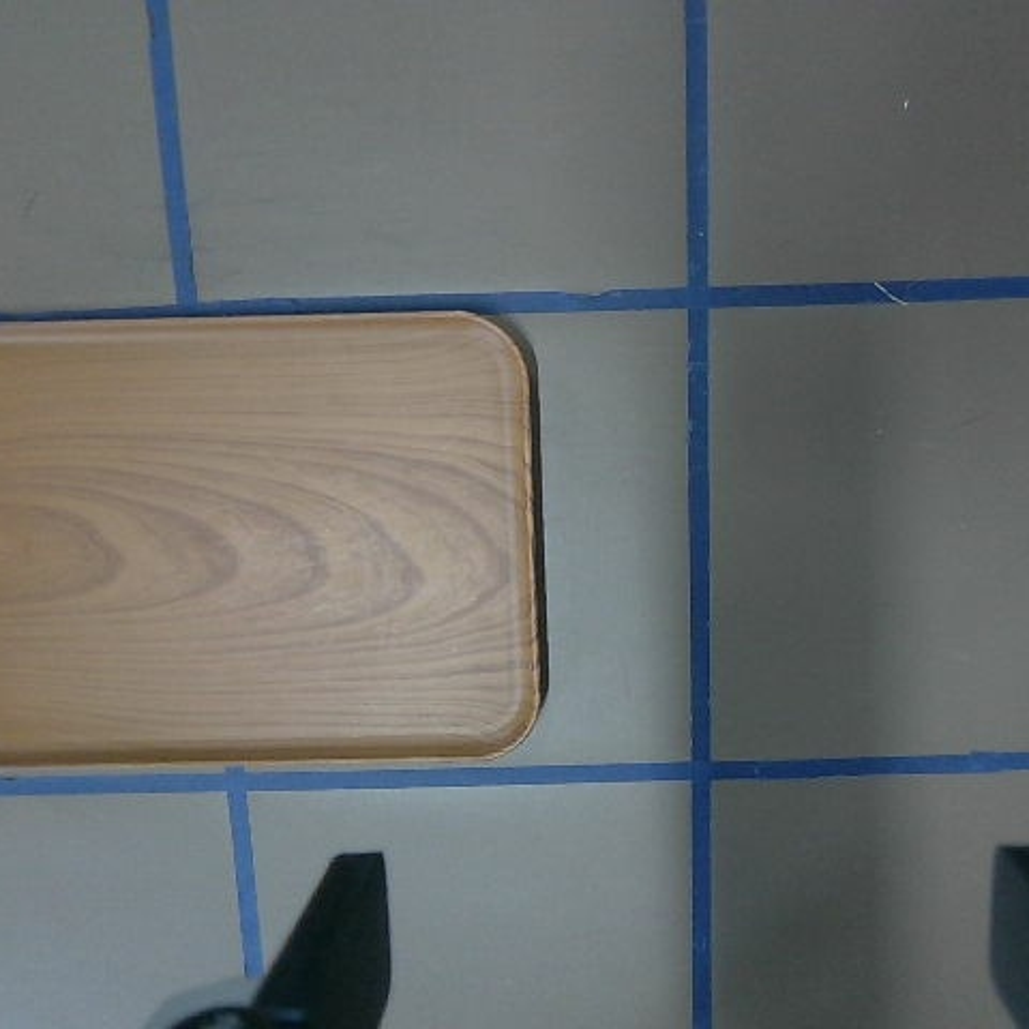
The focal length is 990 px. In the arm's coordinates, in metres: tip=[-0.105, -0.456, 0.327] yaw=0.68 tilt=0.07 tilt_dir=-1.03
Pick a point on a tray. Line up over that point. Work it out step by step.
Tray: at (217, 537)
Spot straight below the gripper: (638, 513)
Offset right in the image ≈ -0.209 m
Offset up in the image ≈ -0.010 m
Image right, in the arm's axes = (cos(yaw), sin(yaw)) = (cos(0.68), sin(0.68)) = (0.778, 0.629)
Image up, in the arm's axes = (-sin(yaw), cos(yaw)) = (-0.629, 0.778)
Move = offset right × image right + offset up × image up = -0.209 × (0.778, 0.629) + (-0.010) × (-0.629, 0.778) = (-0.156, -0.139) m
Goal = tip + move = (-0.105, -0.456) + (-0.156, -0.139) = (-0.261, -0.595) m
Distance to move = √((-0.156)² + (-0.139)²) = 0.209 m
Lined up before the move (within 0.02 m)? 0.209 ≥ 0.02, so no
